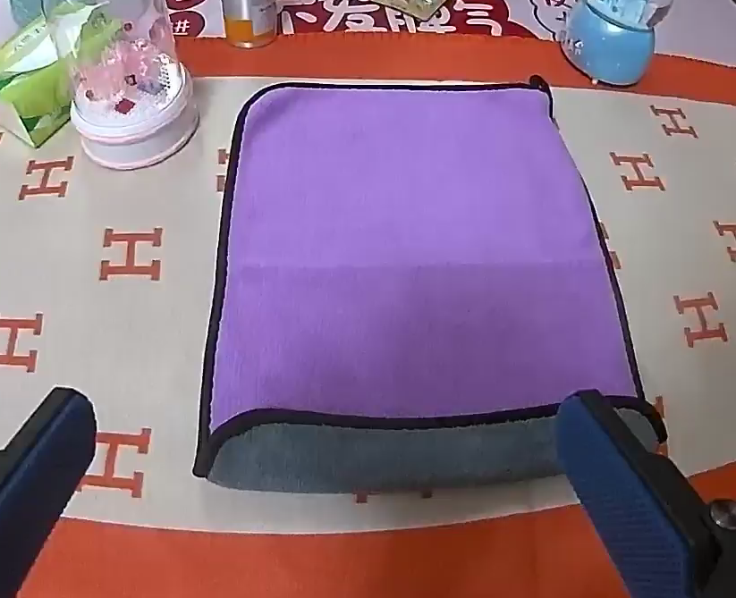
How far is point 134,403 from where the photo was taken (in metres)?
0.324

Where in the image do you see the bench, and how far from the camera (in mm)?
(725,205), 449 mm

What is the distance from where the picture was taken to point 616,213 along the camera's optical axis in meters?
0.429

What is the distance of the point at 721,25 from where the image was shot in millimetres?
621

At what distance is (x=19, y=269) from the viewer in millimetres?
356

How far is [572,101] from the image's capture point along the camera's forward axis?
0.489m

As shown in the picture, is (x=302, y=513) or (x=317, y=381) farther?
(x=317, y=381)

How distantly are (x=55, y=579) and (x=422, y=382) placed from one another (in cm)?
26.3

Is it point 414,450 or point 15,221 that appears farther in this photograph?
point 15,221

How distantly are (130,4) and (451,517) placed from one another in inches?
15.55

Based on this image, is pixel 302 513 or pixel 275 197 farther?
pixel 275 197

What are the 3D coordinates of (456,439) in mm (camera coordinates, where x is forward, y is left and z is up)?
(320, -53, -84)

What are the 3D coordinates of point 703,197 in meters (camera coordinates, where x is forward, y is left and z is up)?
(0.449, -0.322, 0.087)

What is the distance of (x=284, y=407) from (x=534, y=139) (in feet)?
0.994

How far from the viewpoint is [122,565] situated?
276 mm

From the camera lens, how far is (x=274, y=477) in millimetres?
296

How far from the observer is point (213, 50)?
481 mm

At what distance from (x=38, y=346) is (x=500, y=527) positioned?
32.4 cm
